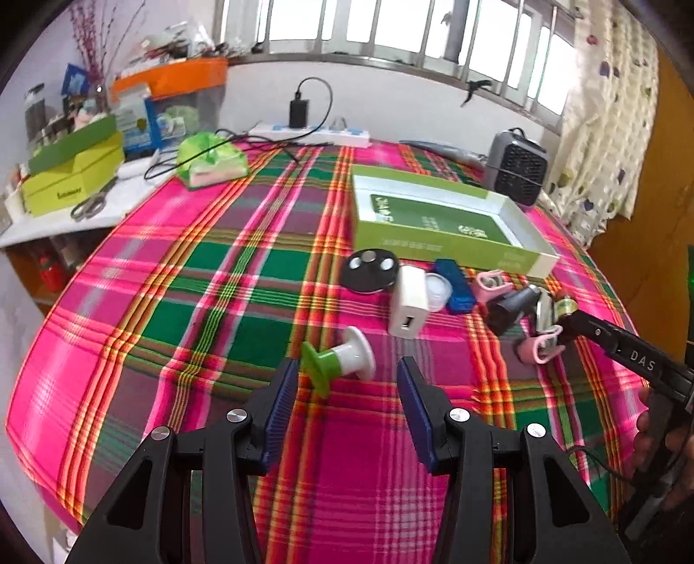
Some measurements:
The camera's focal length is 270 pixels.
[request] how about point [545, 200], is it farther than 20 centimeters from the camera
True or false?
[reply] True
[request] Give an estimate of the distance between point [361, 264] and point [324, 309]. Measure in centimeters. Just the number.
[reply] 4.7
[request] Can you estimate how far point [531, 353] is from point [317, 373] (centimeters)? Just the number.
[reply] 15.6
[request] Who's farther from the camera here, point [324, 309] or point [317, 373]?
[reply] point [324, 309]
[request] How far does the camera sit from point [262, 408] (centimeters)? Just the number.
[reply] 8.0
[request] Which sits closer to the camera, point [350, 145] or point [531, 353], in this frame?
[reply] point [531, 353]
